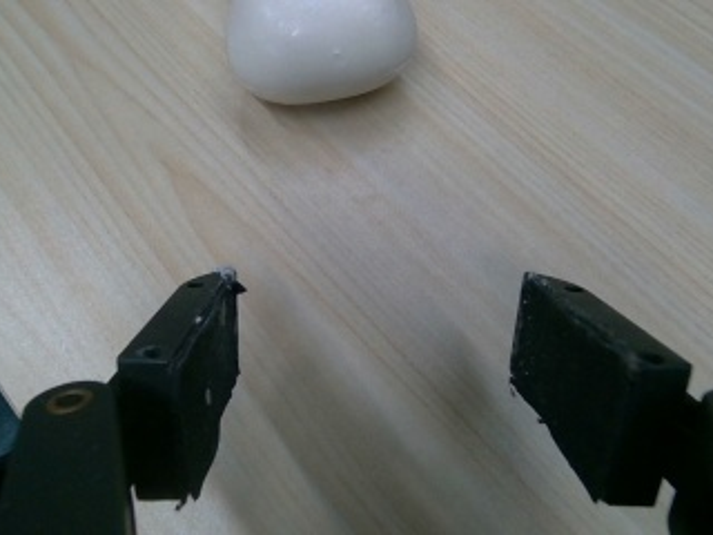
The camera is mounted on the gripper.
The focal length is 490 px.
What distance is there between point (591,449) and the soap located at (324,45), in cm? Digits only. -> 10.2
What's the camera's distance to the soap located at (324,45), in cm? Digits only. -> 11.8
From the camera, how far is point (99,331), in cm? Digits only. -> 12.0
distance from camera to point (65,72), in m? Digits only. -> 0.142
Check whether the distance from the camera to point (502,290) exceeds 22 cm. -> no
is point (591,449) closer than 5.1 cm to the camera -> no
